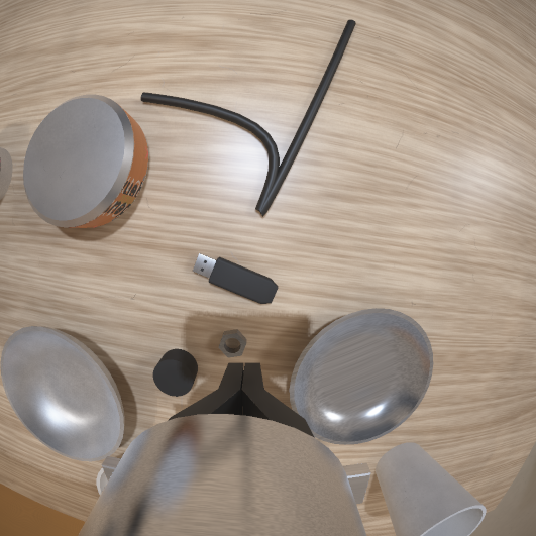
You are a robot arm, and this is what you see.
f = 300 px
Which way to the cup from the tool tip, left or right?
In this image, the cup sits on the gripper's right.

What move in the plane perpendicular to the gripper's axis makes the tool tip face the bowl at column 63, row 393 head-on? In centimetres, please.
Along its own axes, the gripper should go toward the bowl at column 63, row 393 by 15.3 cm to the left and 4.3 cm down.

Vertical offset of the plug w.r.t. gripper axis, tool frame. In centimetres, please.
In tool coordinates, the vertical delta from the gripper's pointing axis to the plug is 5.2 cm up.

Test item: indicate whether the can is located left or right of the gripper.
To grasp the can, the jaws have to slide left.

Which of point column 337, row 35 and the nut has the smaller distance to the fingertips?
Of the nut and point column 337, row 35, the fingertips are closer to the nut.

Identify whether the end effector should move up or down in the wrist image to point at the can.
Per the wrist feed, pointing the jaws at the can needs a move up.

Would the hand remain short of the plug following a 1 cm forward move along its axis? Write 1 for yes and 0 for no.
1

